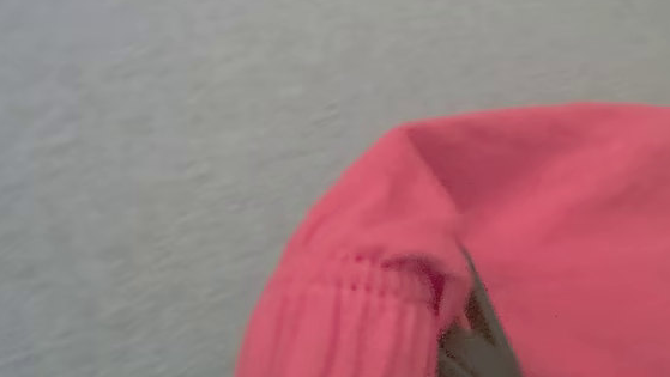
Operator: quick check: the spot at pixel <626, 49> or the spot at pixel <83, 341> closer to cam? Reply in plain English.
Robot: The spot at pixel <83, 341> is closer to the camera.
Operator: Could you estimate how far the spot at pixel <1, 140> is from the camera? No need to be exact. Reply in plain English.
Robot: I'd estimate 8 inches.
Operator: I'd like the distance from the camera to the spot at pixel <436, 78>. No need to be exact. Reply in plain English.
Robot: Approximately 9 inches.
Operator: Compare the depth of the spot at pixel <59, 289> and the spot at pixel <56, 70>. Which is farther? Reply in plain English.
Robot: That's the spot at pixel <56, 70>.
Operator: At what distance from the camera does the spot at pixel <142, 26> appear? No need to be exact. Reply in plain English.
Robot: About 9 inches.
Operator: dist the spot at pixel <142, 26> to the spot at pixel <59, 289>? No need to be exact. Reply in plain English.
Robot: approx 4 inches
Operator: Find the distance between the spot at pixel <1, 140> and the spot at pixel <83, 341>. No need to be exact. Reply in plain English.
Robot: The distance is about 3 inches.
